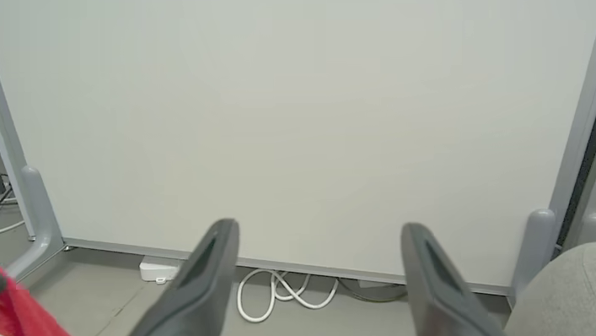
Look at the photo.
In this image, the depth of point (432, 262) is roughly 0.088 meters.
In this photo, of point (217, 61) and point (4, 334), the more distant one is point (217, 61).
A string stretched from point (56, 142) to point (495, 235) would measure 0.814 meters.
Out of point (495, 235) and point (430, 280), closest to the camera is point (430, 280).
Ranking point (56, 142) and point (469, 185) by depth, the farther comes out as point (56, 142).
